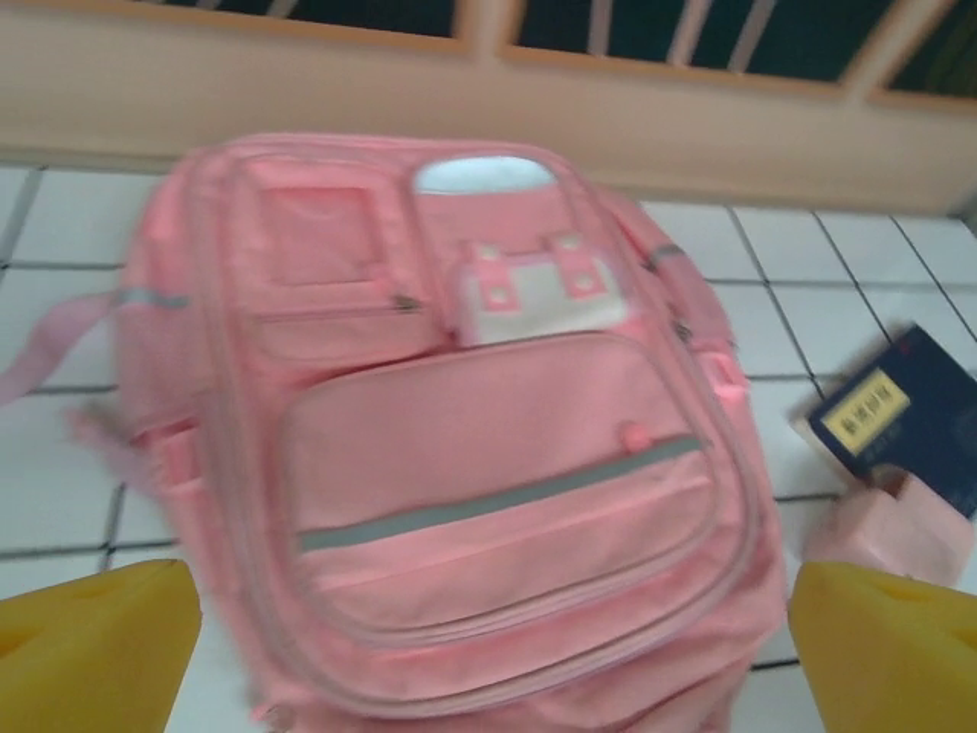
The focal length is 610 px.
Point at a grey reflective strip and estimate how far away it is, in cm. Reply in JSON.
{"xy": [405, 523], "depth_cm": 29.0}
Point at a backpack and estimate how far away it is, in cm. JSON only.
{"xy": [435, 426], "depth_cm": 31.9}
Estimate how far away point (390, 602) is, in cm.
27.1
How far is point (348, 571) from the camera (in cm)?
27.3
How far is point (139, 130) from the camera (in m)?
0.474
